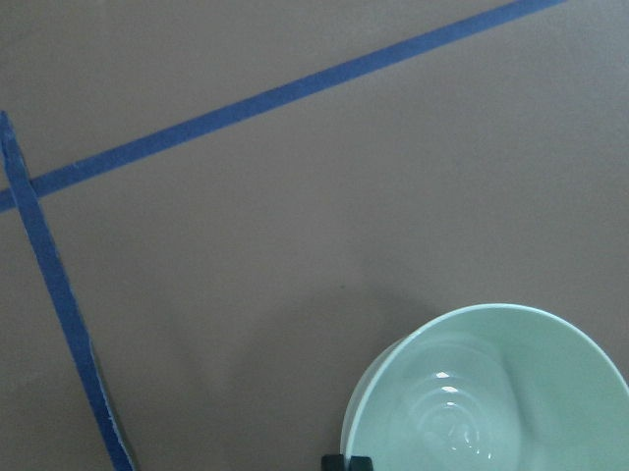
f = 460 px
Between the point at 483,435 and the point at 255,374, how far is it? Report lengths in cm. 11.2 centimetres.
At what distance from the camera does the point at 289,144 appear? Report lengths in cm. 22.7 centimetres.
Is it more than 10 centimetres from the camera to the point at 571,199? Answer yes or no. Yes.
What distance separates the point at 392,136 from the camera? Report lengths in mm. 233 millimetres.
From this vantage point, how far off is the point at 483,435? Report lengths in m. 0.216 metres.
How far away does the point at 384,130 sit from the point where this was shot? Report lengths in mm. 233 millimetres.
